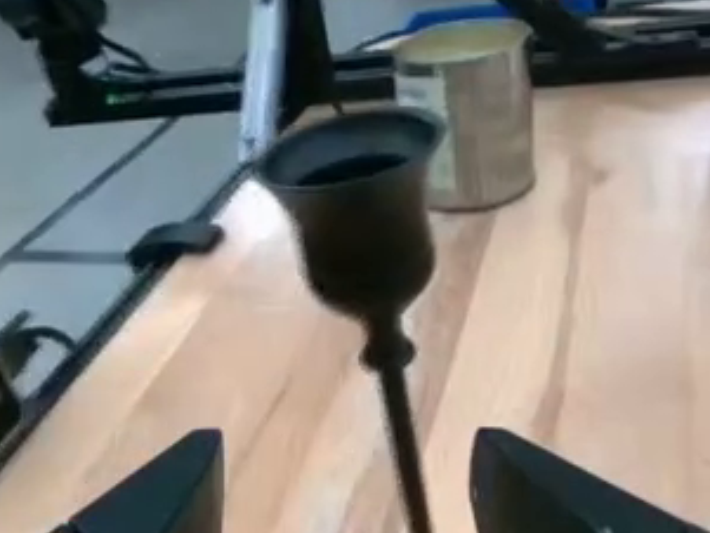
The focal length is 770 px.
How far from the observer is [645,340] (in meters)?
0.341

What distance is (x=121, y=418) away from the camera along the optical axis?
1.139 feet

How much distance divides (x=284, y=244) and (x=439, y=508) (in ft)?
0.752

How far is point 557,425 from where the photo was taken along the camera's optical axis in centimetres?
30.4

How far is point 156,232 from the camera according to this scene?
494 millimetres

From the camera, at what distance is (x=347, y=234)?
0.418ft

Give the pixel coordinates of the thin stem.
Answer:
(404, 465)

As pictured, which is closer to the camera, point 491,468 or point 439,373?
point 491,468

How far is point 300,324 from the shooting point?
0.392 meters

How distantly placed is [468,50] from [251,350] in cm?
19.9

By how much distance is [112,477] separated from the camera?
1.025 feet

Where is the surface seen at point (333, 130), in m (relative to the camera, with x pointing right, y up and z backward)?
(-0.004, 0.023, -0.137)

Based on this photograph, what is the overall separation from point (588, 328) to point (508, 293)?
4.7 cm

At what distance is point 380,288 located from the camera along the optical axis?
134 millimetres

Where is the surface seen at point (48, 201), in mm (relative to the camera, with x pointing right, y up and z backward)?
(-1049, 224, -2561)

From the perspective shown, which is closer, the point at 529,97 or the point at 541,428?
the point at 541,428

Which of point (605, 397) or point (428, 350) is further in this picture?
point (428, 350)

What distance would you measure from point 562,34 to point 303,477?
1.395 ft
